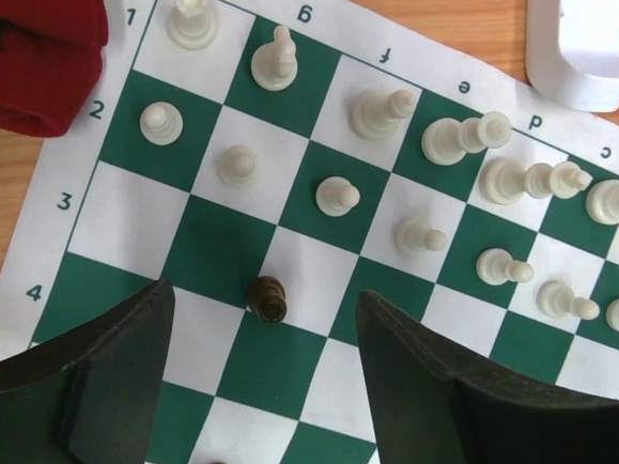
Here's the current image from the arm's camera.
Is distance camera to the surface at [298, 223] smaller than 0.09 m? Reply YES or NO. NO
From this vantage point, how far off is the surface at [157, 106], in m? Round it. About 0.16 m
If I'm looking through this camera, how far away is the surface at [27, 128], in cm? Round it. About 15 cm
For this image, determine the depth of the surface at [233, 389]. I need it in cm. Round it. About 19 cm
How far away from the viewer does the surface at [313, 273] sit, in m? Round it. About 0.19 m
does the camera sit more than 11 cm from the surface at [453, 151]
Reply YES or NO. YES
